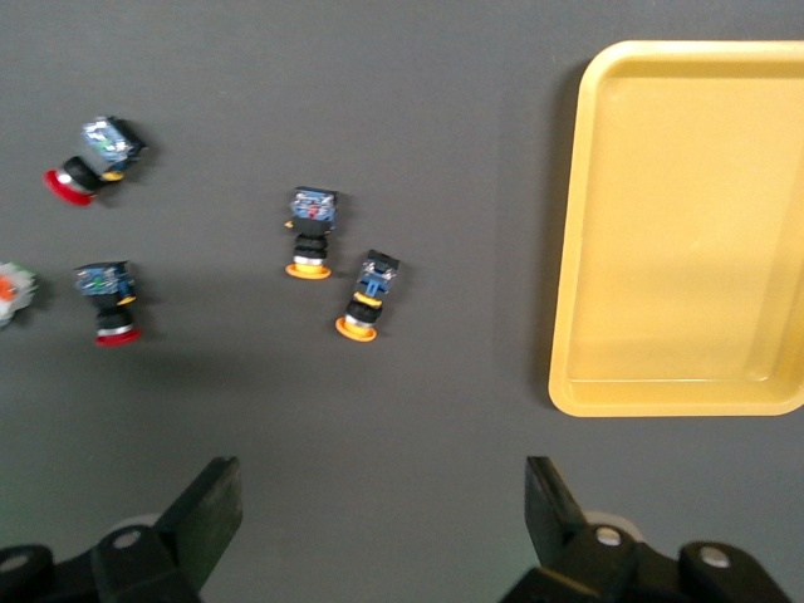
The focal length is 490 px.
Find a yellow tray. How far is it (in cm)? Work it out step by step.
Location: (680, 317)
Opposite edges: (676, 42), (676, 415)
Span in the image = 415 - 42 = 373 px
True span: about 33.7 cm
Distance = focal length * true span / span in the image = 490 * 33.7 / 373 = 44.3 cm
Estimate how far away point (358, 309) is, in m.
0.447
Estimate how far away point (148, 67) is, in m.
0.406
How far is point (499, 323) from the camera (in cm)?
48.0
